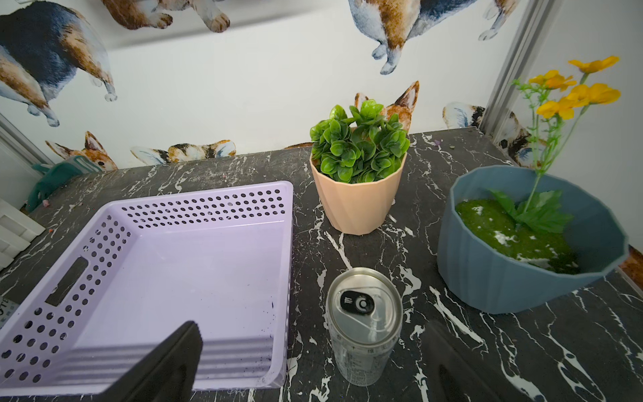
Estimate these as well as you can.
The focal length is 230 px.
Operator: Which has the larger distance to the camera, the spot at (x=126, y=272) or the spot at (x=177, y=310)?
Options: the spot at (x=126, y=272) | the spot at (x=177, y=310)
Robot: the spot at (x=126, y=272)
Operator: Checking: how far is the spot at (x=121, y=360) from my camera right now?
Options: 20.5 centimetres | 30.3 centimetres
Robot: 30.3 centimetres
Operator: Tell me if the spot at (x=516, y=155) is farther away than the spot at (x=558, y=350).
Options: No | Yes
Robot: Yes
